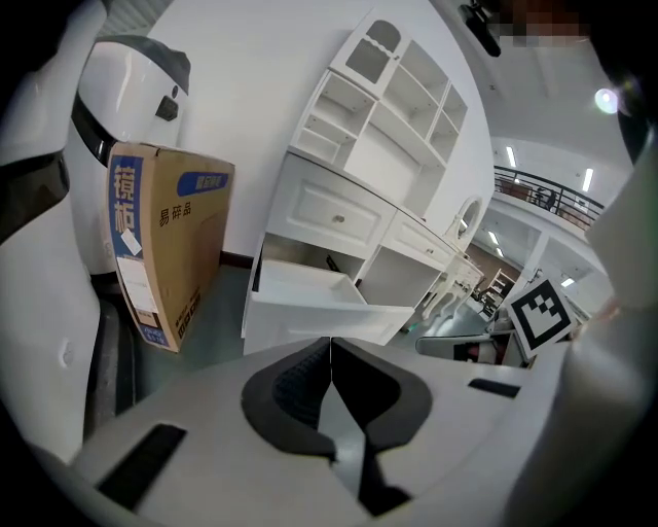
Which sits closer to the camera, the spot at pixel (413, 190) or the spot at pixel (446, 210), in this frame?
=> The spot at pixel (413, 190).
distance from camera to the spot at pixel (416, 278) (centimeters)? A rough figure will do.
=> 96 cm.
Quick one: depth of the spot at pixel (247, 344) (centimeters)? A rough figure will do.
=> 24 cm.
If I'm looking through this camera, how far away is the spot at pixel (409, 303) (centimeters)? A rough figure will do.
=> 97 cm.
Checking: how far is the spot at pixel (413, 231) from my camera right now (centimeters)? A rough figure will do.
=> 57 cm.
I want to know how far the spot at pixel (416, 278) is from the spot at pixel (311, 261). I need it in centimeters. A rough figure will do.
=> 72 cm.
